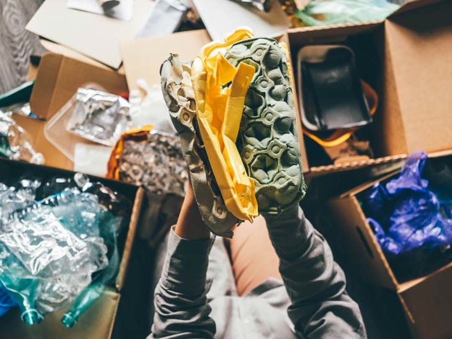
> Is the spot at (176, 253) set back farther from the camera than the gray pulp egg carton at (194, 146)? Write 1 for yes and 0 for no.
1
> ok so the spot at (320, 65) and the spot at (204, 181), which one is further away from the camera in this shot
The spot at (320, 65).
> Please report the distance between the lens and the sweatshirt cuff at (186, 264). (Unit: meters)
1.143 m.
